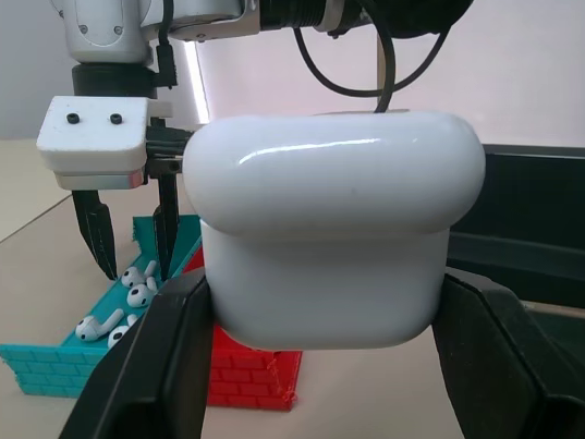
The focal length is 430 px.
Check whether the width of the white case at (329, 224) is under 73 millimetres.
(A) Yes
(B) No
(A) Yes
